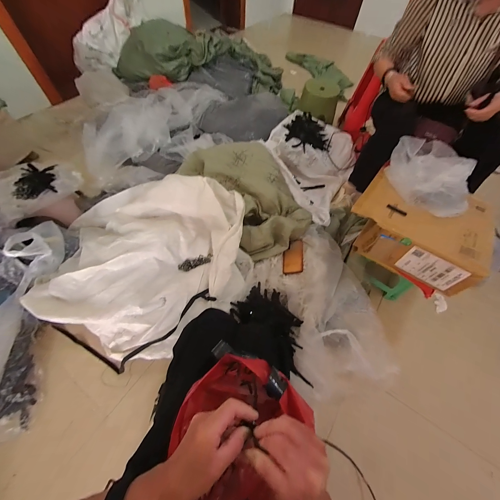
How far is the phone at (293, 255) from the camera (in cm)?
86.2
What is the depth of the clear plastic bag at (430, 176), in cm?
72.5
